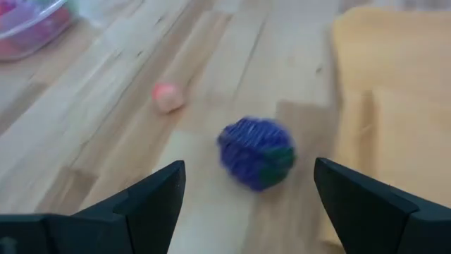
(1) If the grapes seen at 256,153 got shoved away from the pink fruit seen at 168,95, would it move to the right from the camera's view?
Solution: yes
(2) Going straight to the pink fruit seen at 168,95 from the grapes seen at 256,153, does the wrist move toward the image's right or left side?
Solution: left
(3) Treating the picture as a map oriented with south at the top, which is further south: the pink fruit seen at 168,95 or the grapes seen at 256,153?
Solution: the pink fruit
(4) Does the grapes seen at 256,153 fail to be farther from the lens than the pink fruit seen at 168,95?
Solution: yes
(5) If the robot collected items in top-down order as shown in the photo, which of the grapes seen at 256,153 or the pink fruit seen at 168,95 would be collected later?
Solution: the grapes
